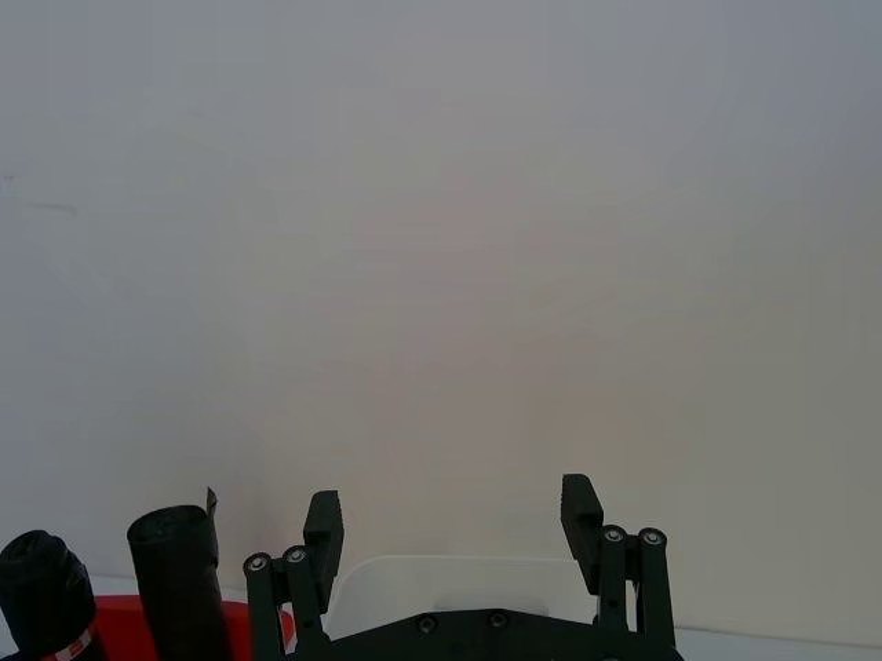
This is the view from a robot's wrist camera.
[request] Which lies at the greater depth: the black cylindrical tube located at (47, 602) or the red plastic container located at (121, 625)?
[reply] red plastic container
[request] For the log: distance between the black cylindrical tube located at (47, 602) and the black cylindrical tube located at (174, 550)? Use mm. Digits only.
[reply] 79
